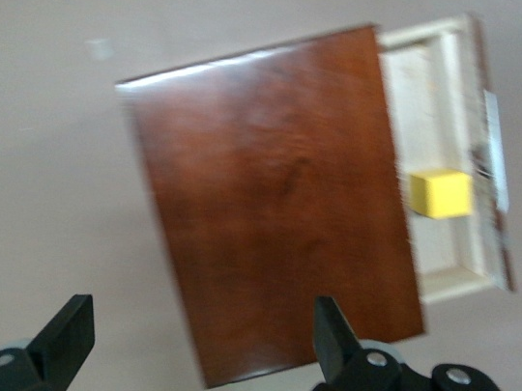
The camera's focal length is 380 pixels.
**Question:** Estimate depth: the smooth yellow block seen at column 442, row 192.
A) 20.7cm
B) 43.1cm
**Answer:** B) 43.1cm

**Question:** What left-right shift would put the TCP in line with the smooth yellow block seen at column 442, row 192?
A) 25.9cm right
B) 25.9cm left
**Answer:** A) 25.9cm right

**Question:** Where is the smooth yellow block seen at column 442, row 192 vertically relative to where my hand is pointing, in the wrist camera image (cm)?
**Answer:** 0.5cm up.

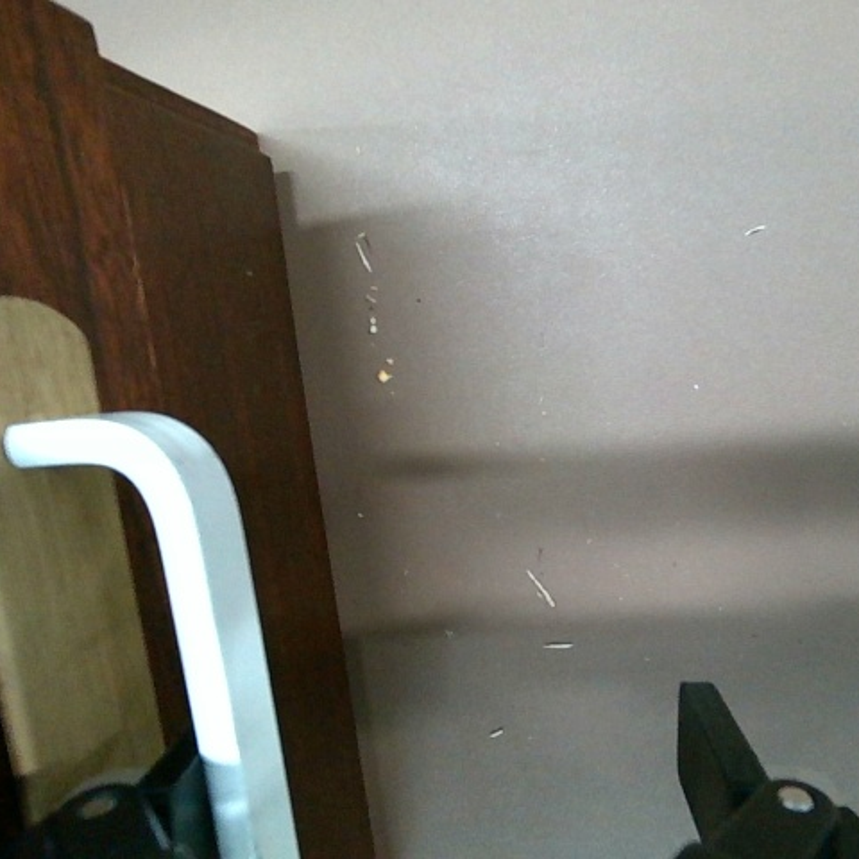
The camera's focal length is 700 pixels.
**Question:** Estimate depth: the white handle seen at column 158, row 451.
A) 17.6cm
B) 11.3cm
C) 27.3cm
D) 7.3cm
**Answer:** B) 11.3cm

**Question:** What left-right shift would put the TCP in line with the white handle seen at column 158, row 451?
A) 4.9cm left
B) 4.9cm right
**Answer:** A) 4.9cm left

**Question:** Where is the white handle seen at column 158, row 451 vertically relative to where my hand is pointing, in the wrist camera image?
A) 6.4cm up
B) 6.4cm down
**Answer:** A) 6.4cm up

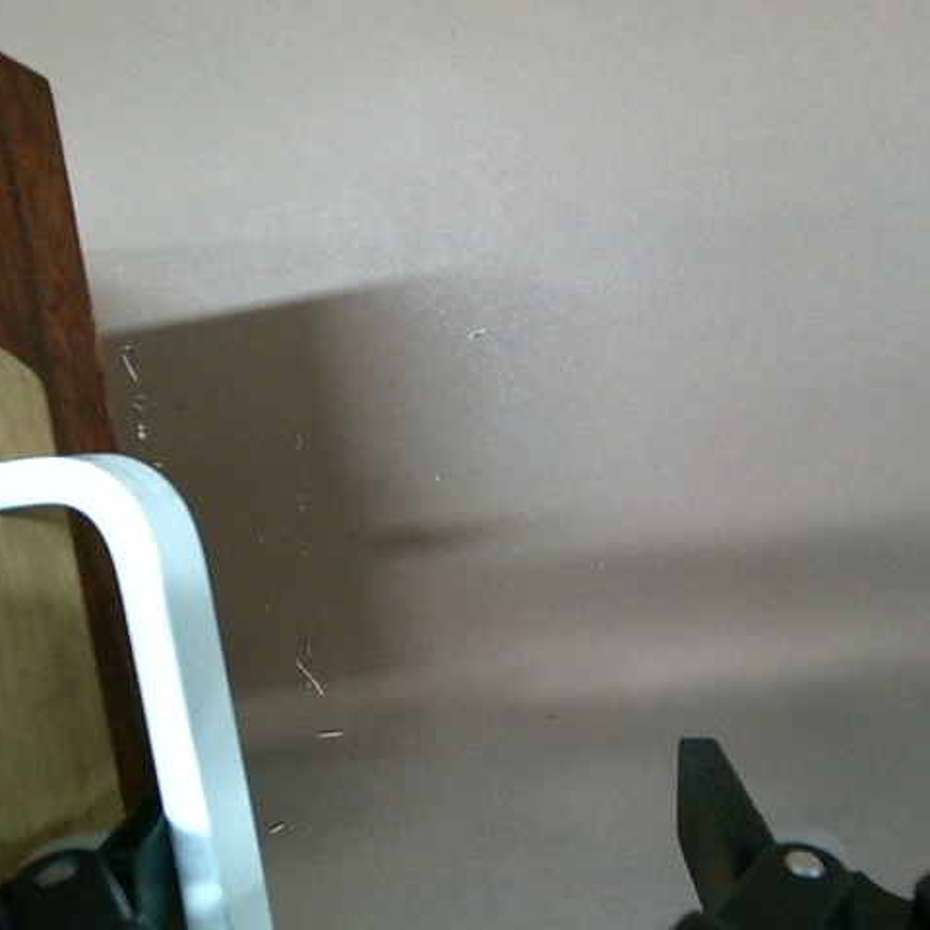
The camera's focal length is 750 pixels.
**Question:** Estimate depth: the white handle seen at column 138, row 512.
A) 11.5cm
B) 5.3cm
C) 2.5cm
**Answer:** A) 11.5cm

**Question:** What left-right shift would put the TCP in line with the white handle seen at column 138, row 512?
A) 4.6cm right
B) 4.6cm left
**Answer:** B) 4.6cm left

**Question:** Where is the white handle seen at column 138, row 512 vertically relative to where my hand is pointing, in the wrist camera image?
A) 6.0cm down
B) 6.0cm up
**Answer:** B) 6.0cm up

